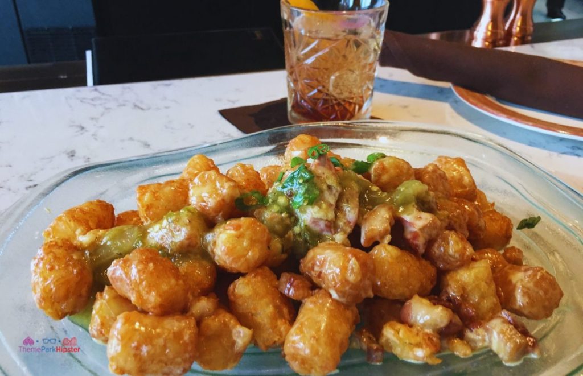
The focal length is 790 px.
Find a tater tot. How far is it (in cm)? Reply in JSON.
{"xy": [262, 307], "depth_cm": 31.0}
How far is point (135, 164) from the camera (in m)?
0.414
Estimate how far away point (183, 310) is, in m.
0.310
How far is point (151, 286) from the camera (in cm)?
29.8
